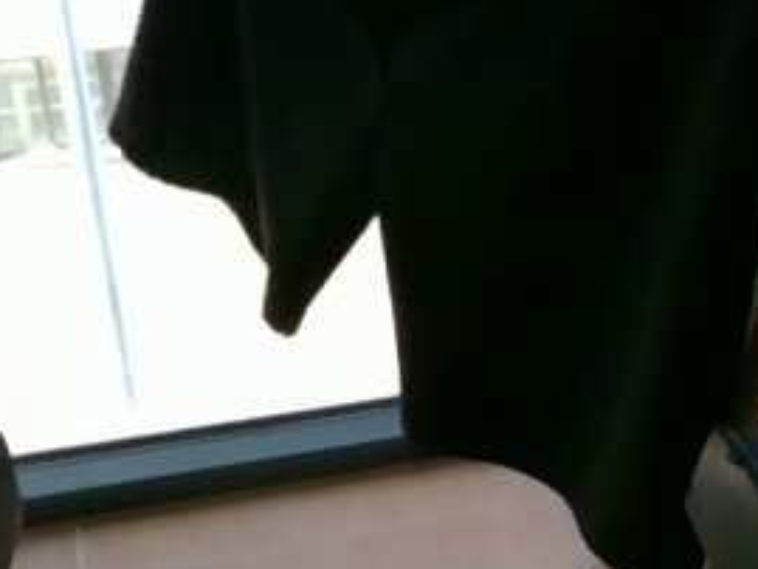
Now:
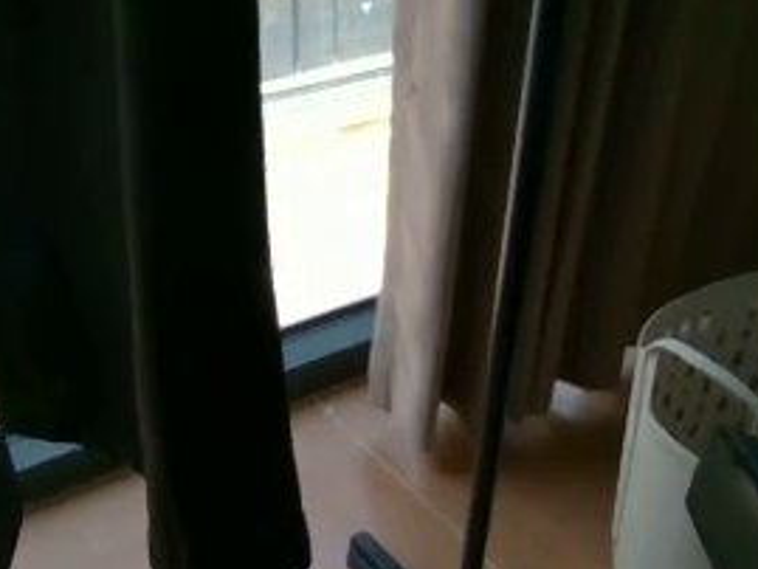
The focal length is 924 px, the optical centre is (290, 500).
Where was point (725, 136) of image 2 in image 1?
out of view
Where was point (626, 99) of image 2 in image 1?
out of view
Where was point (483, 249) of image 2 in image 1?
out of view
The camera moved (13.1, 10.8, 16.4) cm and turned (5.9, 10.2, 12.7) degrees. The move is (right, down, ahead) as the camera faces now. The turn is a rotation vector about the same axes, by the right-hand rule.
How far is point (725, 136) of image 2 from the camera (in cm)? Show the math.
In image 1: out of view, so can't triangulate
Depth ≈ 127.1 cm
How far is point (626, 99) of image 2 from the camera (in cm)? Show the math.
In image 1: out of view, so can't triangulate
Depth ≈ 109.9 cm
